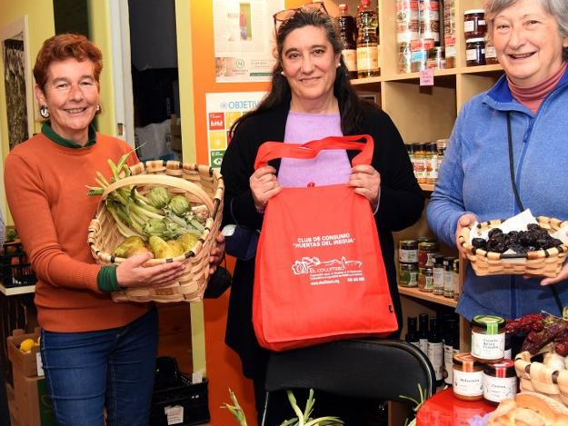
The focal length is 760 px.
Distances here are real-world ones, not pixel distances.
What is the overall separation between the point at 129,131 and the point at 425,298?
1.80 m

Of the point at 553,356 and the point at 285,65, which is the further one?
the point at 285,65

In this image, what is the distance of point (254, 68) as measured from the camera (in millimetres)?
3249

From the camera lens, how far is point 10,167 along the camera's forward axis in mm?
1896

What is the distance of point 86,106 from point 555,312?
1.26 meters

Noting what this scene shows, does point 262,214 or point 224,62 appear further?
point 224,62

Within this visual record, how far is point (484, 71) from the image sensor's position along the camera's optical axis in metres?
2.52

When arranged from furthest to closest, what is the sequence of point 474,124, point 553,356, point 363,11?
point 363,11 → point 474,124 → point 553,356

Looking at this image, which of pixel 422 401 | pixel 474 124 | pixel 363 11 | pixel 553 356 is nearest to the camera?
pixel 553 356

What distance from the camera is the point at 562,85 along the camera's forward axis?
6.08 ft

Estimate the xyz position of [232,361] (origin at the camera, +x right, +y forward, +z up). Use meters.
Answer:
(-0.22, 3.18, -0.61)

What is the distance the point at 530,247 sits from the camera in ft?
5.22

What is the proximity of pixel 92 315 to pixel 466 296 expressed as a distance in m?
0.98

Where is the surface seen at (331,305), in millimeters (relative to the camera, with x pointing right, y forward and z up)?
(112, 1920, -228)

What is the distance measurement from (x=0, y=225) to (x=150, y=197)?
1.43ft

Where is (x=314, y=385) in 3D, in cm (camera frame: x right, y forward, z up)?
(7, 190, -42)

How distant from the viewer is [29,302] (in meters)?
3.92

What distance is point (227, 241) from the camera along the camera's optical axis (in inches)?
85.1

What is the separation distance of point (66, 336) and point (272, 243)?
59cm

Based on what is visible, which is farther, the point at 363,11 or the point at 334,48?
the point at 363,11

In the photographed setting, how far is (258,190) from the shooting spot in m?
1.95

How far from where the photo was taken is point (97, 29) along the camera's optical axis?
12.9ft

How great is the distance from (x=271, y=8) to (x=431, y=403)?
216 cm
